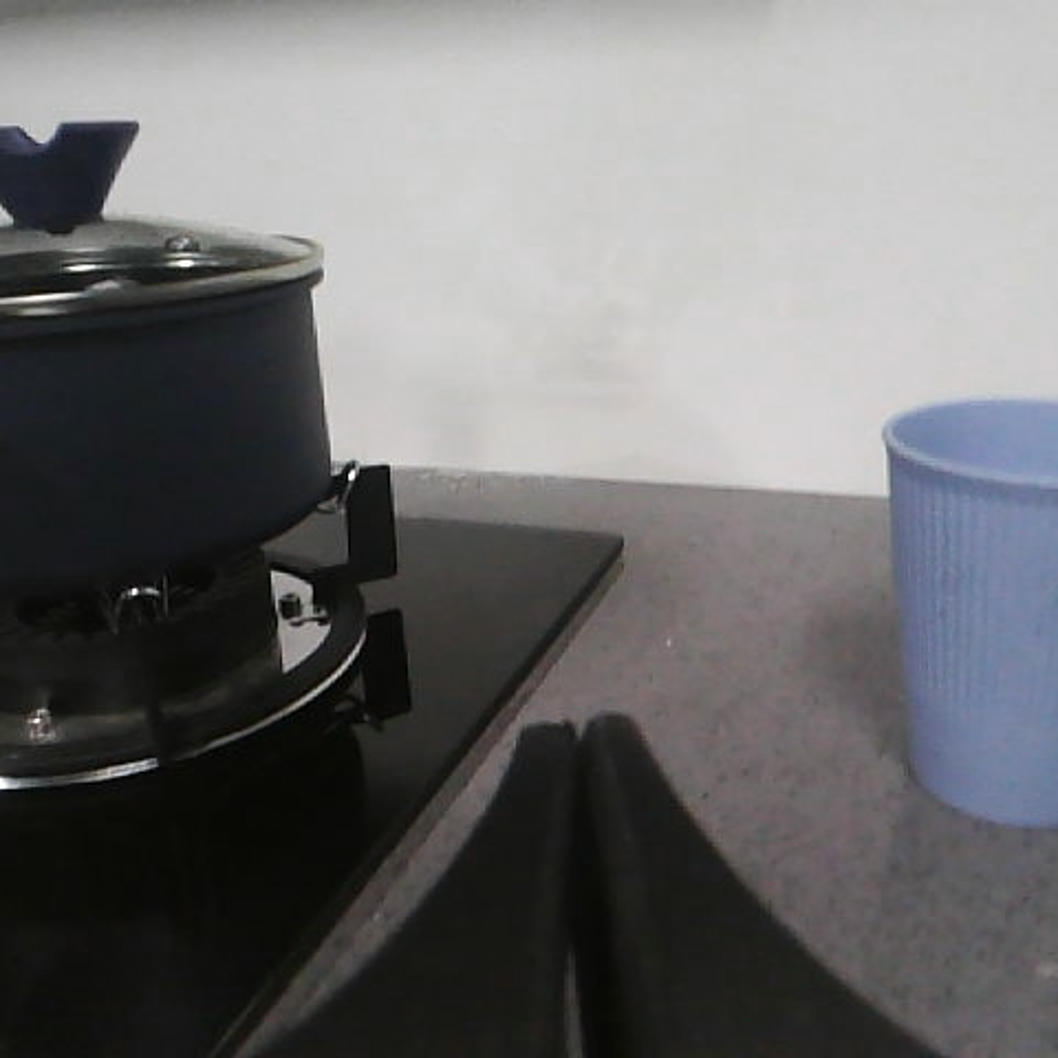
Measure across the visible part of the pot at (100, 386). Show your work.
True size: about 15.2 cm
Opposite edges: (103, 124), (103, 587)
Size in pixels = 587 - 124 = 463 px
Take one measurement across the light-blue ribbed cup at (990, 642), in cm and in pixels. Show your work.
True size: about 12.6 cm
Opposite edges: (947, 801), (1056, 401)
Size in pixels = sqrt((1056 - 947)^2 + (801 - 401)^2) = 415 px
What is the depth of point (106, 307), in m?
0.301
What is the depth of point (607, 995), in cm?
8.0
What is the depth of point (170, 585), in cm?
35.0
